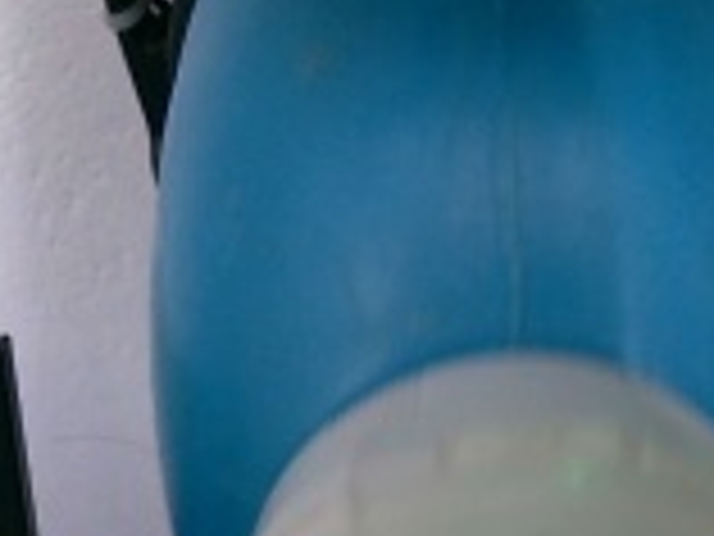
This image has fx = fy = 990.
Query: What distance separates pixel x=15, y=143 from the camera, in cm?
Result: Around 26.0 centimetres.
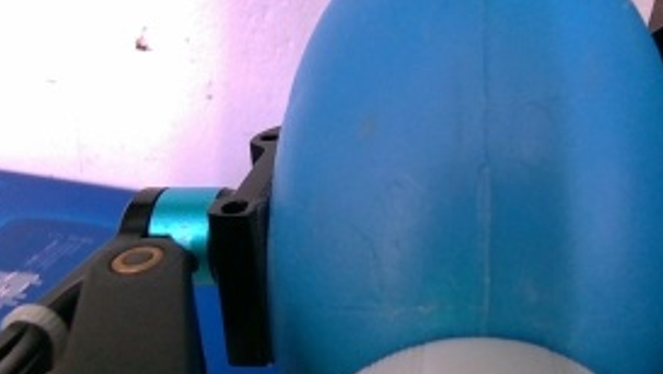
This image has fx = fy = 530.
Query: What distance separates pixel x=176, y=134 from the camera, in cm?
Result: Around 30.5 centimetres.
